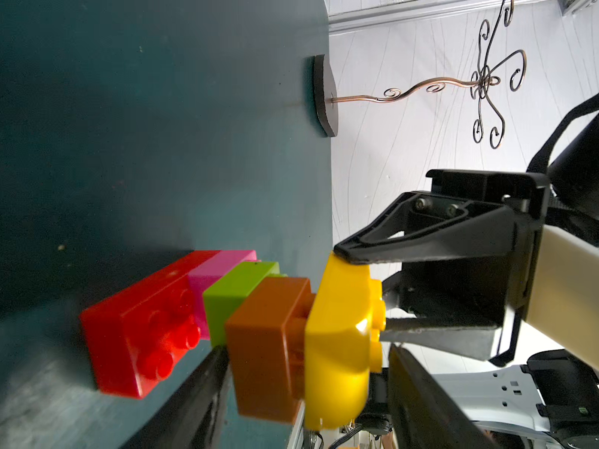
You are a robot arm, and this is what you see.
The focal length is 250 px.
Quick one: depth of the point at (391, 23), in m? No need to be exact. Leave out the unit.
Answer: 0.63
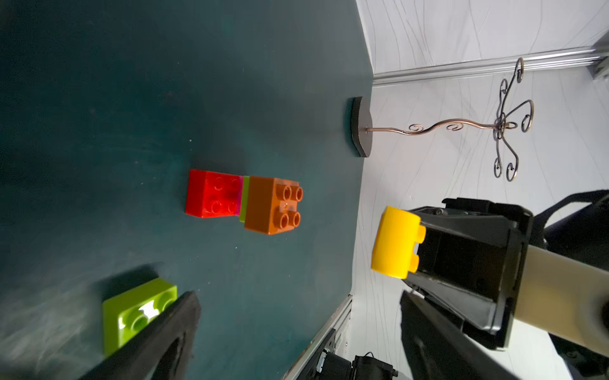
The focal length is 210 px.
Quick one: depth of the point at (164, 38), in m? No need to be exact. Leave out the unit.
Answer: 0.13
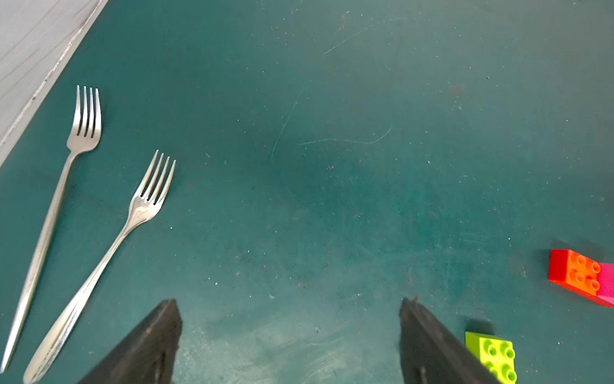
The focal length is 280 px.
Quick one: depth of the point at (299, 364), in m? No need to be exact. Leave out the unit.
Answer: 0.26
